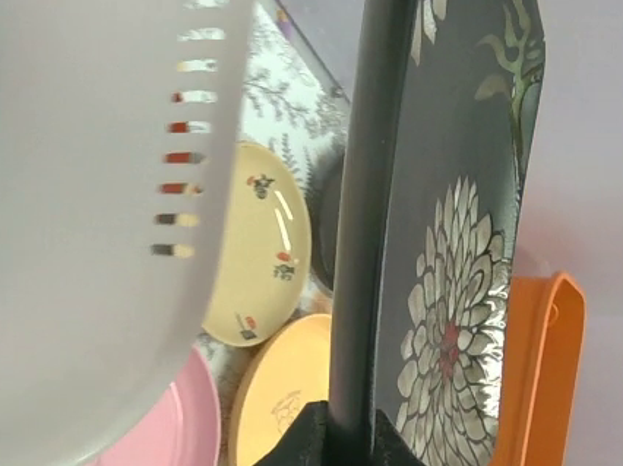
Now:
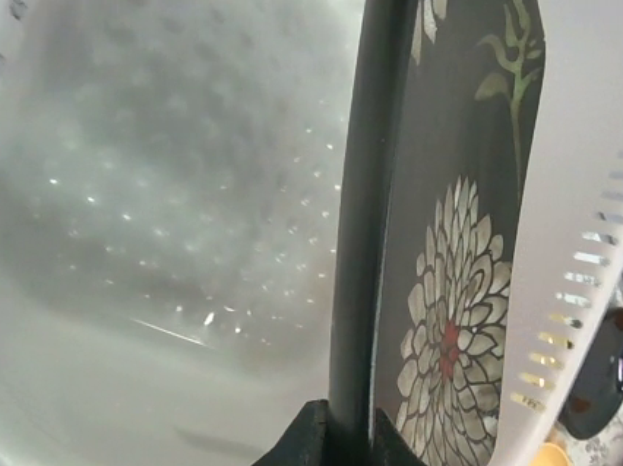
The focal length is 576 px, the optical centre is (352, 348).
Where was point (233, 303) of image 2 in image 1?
out of view
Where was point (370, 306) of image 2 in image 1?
moved
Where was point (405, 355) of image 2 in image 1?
moved
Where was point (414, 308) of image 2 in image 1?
moved
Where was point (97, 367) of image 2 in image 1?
out of view
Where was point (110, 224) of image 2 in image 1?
out of view
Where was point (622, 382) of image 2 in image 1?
hidden
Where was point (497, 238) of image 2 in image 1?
moved
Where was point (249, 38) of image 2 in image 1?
out of view
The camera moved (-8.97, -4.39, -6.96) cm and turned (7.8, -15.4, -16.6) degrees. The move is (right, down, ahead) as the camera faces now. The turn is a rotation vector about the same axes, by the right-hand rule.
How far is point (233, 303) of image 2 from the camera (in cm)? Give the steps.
Match in image 1: out of view, so can't triangulate
Estimated depth ≈ 33.0 cm
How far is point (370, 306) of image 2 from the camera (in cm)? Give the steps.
Match in image 1: it moved, so can't triangulate
Estimated depth ≈ 11.2 cm
